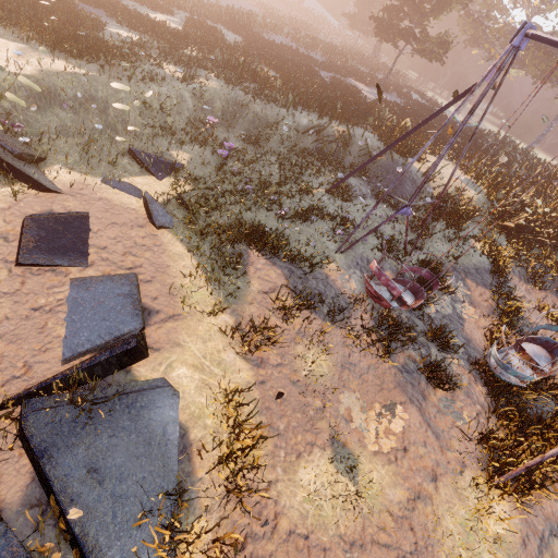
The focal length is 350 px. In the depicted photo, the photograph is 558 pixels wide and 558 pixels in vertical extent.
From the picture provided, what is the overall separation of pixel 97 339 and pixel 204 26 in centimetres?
2267

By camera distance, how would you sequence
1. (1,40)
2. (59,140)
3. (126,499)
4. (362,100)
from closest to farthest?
(126,499)
(59,140)
(1,40)
(362,100)

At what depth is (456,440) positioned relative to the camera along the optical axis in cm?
670

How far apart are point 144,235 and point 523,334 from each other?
1021 centimetres

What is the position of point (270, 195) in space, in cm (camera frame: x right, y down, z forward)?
(-25, -267, 1094)

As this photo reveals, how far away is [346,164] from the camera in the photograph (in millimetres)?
14723

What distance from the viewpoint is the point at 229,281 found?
710 centimetres

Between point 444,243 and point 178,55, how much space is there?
13.0m

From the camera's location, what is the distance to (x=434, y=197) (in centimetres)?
1480

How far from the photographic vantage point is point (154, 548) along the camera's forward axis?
159 inches

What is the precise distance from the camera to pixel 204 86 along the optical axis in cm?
1343

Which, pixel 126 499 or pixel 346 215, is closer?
pixel 126 499

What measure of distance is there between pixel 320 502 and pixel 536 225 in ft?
53.9

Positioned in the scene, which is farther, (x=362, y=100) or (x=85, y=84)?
(x=362, y=100)

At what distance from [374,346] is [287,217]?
14.9ft

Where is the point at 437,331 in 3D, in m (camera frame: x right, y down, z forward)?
(4.05, 1.32, 8.89)

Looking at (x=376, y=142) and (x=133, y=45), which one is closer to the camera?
(x=133, y=45)

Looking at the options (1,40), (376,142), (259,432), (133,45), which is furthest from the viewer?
(376,142)

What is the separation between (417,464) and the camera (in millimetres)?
5984

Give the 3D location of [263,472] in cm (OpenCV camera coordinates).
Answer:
(-20, 254, 477)

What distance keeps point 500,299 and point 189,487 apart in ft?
34.7

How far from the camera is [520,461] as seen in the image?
655cm

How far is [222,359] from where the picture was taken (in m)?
6.11
